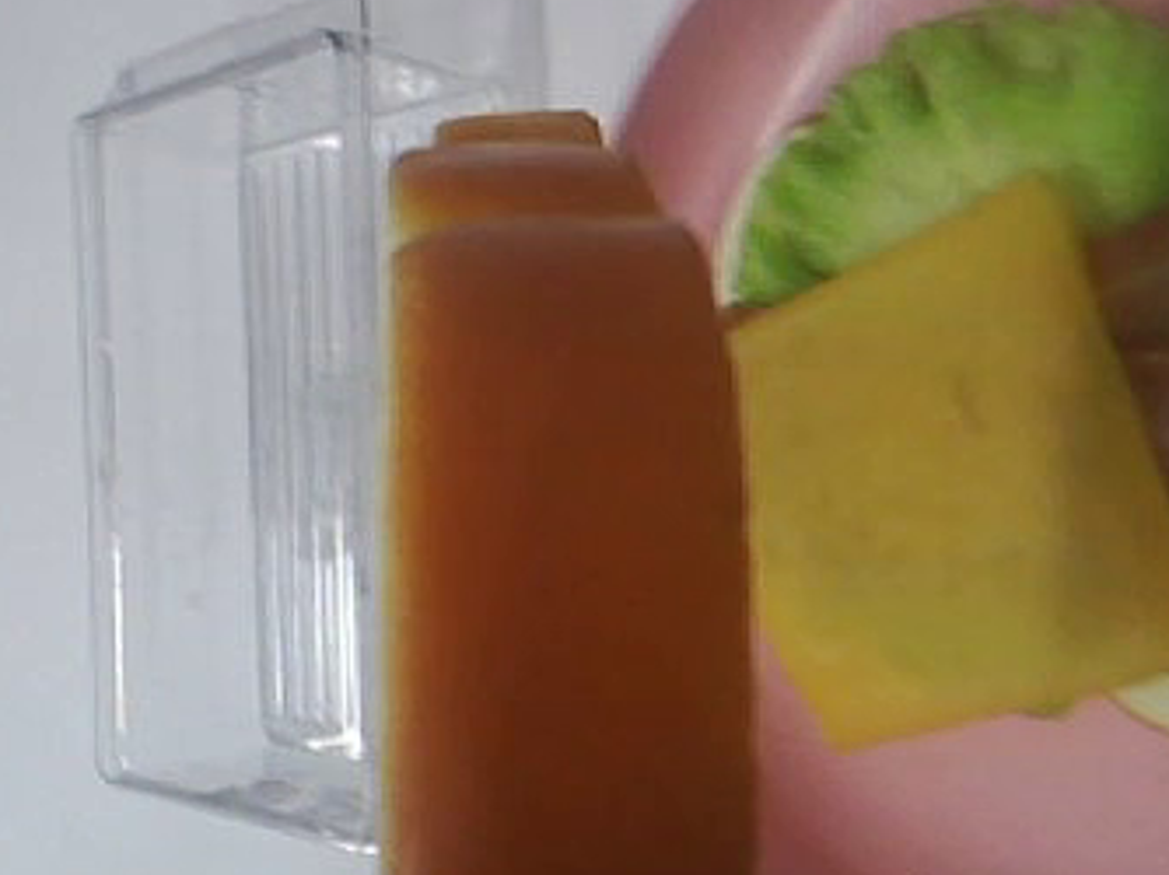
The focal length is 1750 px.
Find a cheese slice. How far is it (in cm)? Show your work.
Location: (971, 540)
Opposite edges: (861, 268), (1022, 709)
Apparent size = √((1022 − 861)² + (709 − 268)²) = 469 px
Real size ≈ 7.8 cm
Depth = focal length × real size ÷ apparent size = 1750 × 7.8 ÷ 469 = 29.1 cm
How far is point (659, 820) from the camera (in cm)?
8.6
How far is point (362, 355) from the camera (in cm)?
47.2
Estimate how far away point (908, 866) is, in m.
0.332
